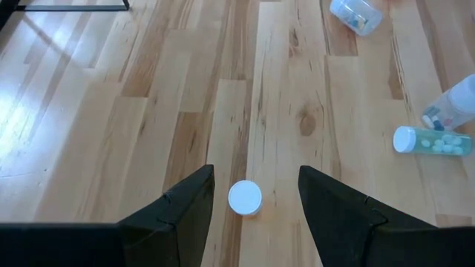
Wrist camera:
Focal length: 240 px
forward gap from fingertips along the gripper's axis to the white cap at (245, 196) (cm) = 6.1
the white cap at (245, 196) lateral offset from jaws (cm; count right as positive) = -0.6
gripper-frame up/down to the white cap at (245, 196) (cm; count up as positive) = -5.2
